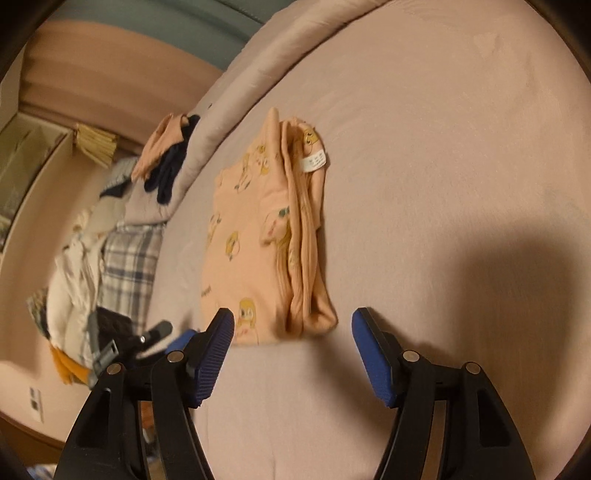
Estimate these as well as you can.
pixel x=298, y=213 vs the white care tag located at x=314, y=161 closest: pixel x=298, y=213
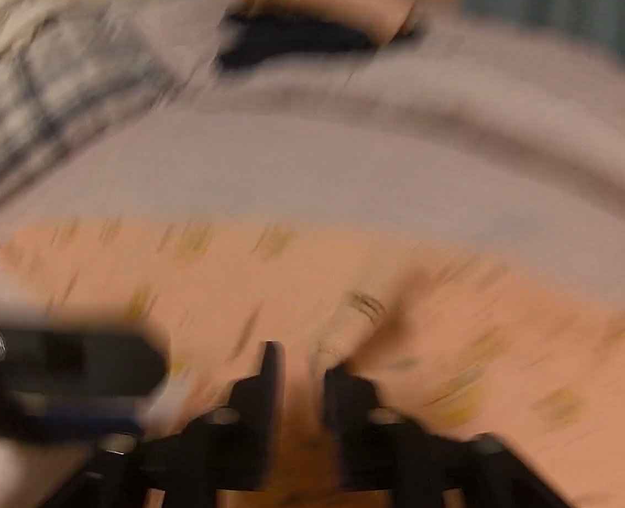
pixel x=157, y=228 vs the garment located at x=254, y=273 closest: garment located at x=254, y=273
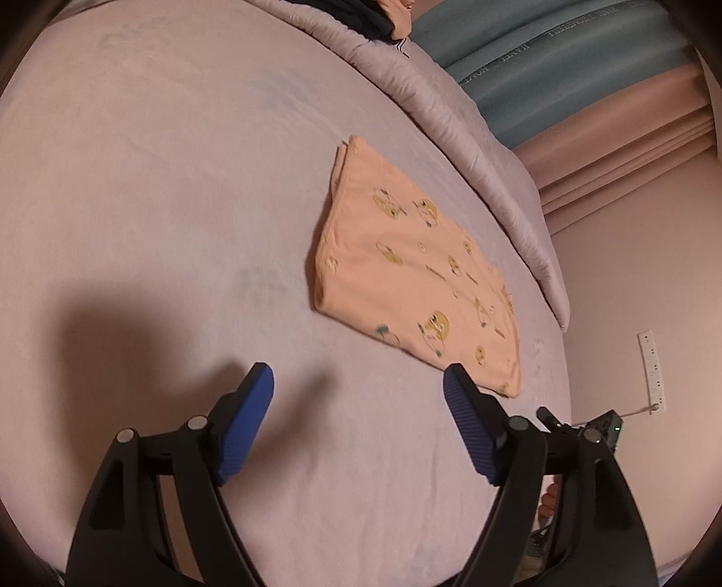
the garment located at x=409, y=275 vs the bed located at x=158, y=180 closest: bed
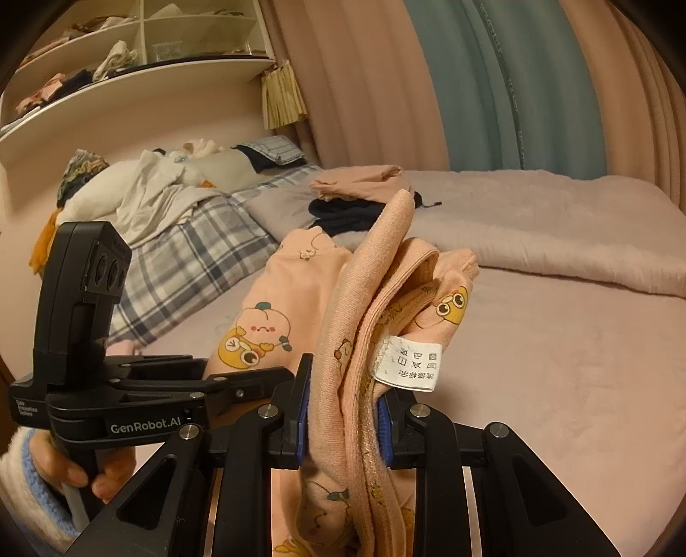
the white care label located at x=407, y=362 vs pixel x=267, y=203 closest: white care label located at x=407, y=362
